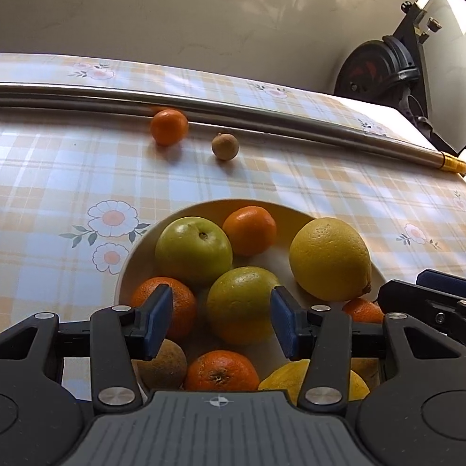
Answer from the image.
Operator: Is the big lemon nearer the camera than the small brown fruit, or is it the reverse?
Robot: The big lemon.
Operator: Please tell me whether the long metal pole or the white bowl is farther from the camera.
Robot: The long metal pole.
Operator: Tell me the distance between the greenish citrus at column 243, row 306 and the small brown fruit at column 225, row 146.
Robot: Around 20.5 cm.
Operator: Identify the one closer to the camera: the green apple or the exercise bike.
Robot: The green apple.
